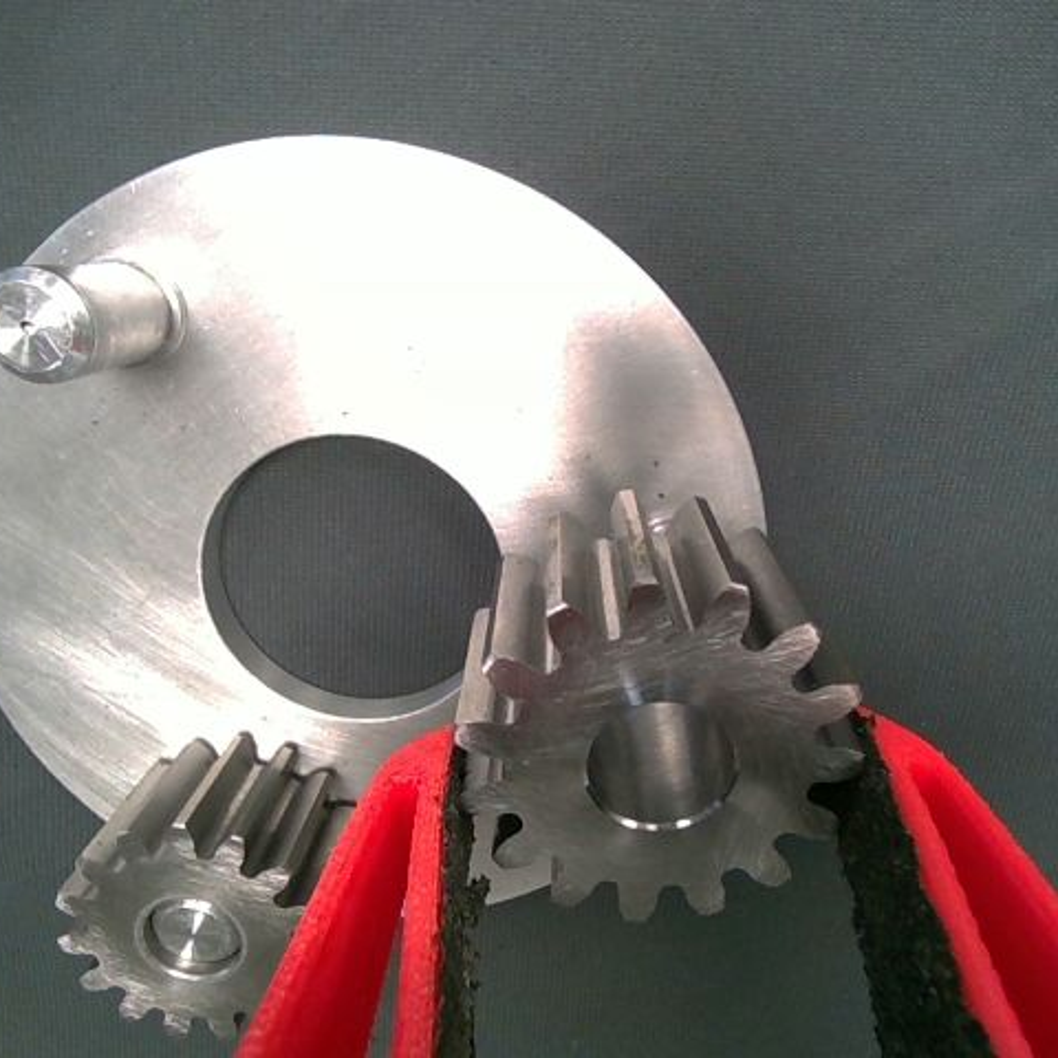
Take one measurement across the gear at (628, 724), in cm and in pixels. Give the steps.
True size ≈ 3.7 cm
Opposite edges: (486, 812), (804, 617)
Apparent size = √((804 − 486)² + (812 − 617)²) = 373 px
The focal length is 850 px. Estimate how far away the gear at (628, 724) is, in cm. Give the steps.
Distance = focal length × true size ÷ apparent size = 850 × 3.7 ÷ 373 = 8.4 cm
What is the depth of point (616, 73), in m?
0.125
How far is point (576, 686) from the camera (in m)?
0.081
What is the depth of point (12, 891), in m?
0.169
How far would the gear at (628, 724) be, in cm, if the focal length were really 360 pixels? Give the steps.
Distance = focal length × true size ÷ apparent size = 360 × 3.7 ÷ 373 = 3.6 cm
